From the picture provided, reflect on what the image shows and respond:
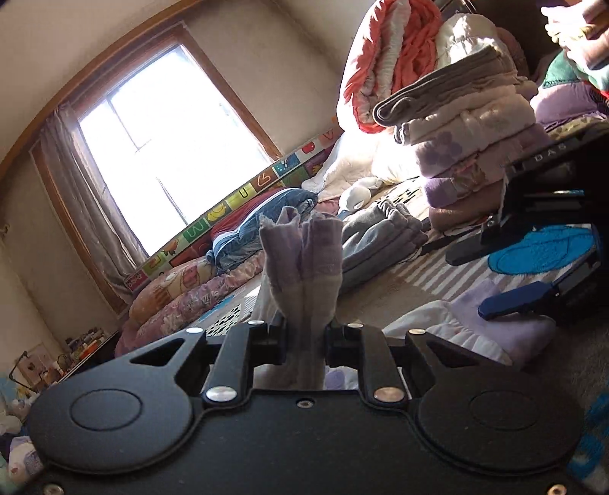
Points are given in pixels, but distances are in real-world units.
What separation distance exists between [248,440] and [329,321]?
7.5 centimetres

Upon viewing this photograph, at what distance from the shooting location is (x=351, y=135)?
120.0cm

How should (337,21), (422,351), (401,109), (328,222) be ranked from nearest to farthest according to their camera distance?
1. (422,351)
2. (328,222)
3. (401,109)
4. (337,21)

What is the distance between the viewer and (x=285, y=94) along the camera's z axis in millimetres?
1655

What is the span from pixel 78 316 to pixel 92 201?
85.7 centimetres

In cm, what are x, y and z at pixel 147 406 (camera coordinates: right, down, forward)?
(-3.6, 3.7, 4.9)

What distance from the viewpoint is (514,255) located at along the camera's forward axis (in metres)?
0.232

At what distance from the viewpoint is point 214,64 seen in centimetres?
155.8

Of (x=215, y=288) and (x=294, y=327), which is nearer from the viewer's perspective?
(x=294, y=327)

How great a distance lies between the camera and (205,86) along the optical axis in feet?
5.198

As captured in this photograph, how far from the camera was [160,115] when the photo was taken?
5.071 feet

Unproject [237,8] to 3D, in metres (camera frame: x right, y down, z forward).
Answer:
(-0.520, -1.796, 1.538)

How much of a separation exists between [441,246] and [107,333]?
6.743 feet

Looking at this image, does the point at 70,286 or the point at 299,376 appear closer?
the point at 299,376

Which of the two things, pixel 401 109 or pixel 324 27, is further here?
pixel 324 27

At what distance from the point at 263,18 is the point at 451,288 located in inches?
87.03

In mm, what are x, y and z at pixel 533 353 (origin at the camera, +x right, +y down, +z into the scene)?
(143, 68, 126)

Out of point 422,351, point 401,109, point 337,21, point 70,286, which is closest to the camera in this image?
point 422,351

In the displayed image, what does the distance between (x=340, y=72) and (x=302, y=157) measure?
69.2 centimetres

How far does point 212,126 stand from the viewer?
63.64 inches

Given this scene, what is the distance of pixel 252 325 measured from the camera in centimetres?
10.1

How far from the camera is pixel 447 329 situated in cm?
18.2
